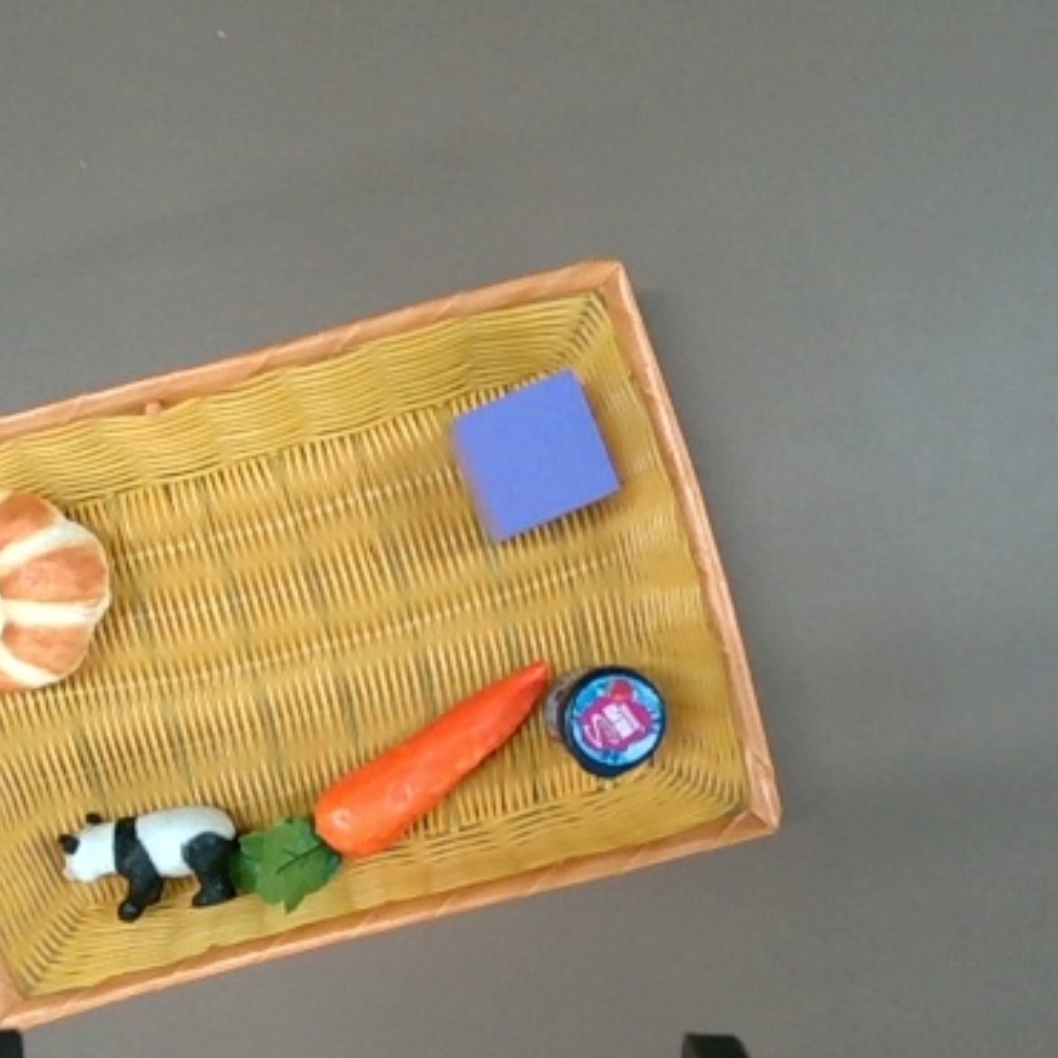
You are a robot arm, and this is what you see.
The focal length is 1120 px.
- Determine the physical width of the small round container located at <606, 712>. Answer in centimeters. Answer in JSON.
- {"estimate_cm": 5.0}
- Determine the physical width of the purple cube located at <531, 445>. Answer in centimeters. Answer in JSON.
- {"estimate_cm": 6.4}
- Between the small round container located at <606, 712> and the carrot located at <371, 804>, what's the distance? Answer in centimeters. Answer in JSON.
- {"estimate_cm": 12.8}
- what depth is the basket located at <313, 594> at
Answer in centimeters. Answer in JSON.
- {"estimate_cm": 58.3}
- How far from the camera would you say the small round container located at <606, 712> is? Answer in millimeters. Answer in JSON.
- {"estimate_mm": 501}
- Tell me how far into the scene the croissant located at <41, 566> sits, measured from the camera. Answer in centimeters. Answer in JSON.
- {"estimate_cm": 53.3}
